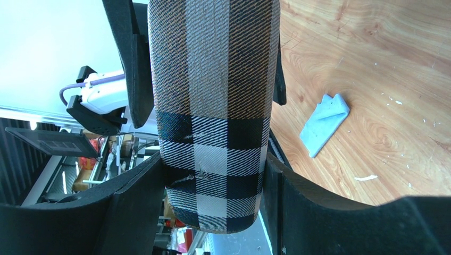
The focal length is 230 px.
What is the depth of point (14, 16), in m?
0.66
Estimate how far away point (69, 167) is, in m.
4.35
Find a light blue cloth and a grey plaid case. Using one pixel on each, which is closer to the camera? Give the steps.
Light blue cloth: at (331, 112), depth ≈ 37.7 cm
Grey plaid case: at (213, 36), depth ≈ 9.6 cm
Comparison: 9.6 < 37.7
Closer to the camera: grey plaid case
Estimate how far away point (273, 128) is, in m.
0.56
